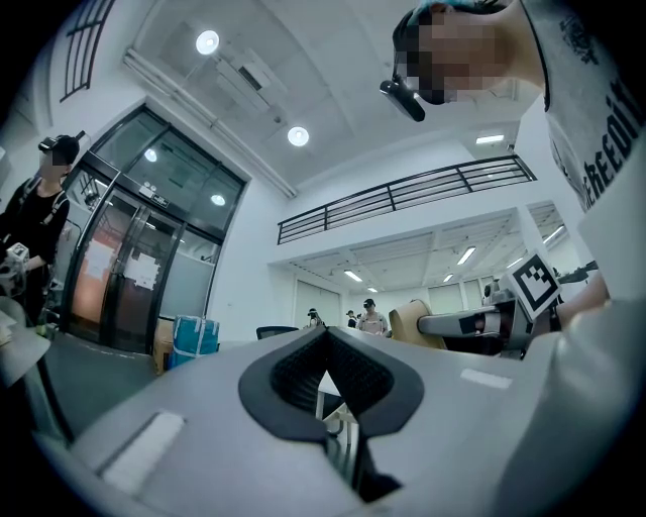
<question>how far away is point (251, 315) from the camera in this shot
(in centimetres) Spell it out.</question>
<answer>Three hundred five centimetres</answer>
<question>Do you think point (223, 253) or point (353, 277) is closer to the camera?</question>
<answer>Point (223, 253)</answer>
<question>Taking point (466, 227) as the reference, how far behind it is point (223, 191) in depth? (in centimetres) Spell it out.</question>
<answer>Seventy-six centimetres</answer>
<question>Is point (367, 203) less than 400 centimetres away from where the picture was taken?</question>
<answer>Yes</answer>
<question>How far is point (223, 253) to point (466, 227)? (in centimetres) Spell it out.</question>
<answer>Five hundred eight centimetres</answer>
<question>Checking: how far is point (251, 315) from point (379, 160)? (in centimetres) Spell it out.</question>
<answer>Four hundred eighty-six centimetres</answer>
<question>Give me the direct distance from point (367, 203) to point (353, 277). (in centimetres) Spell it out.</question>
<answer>Two hundred sixteen centimetres</answer>
